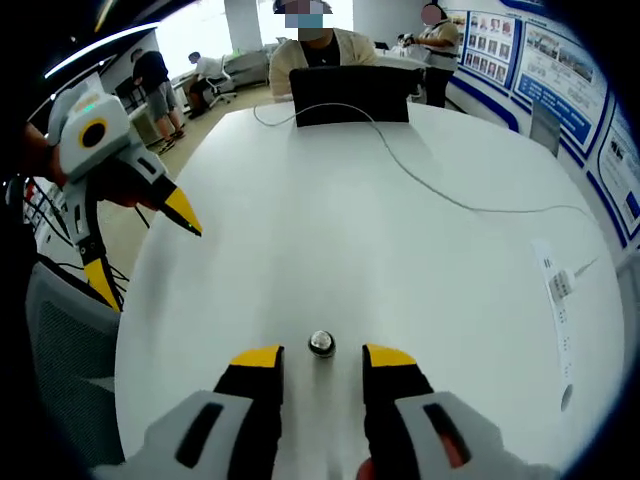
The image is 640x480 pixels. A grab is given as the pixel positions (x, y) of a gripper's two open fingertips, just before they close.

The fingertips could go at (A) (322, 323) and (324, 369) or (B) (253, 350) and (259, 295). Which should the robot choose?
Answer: A

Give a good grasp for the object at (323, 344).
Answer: [[301, 362], [344, 329]]

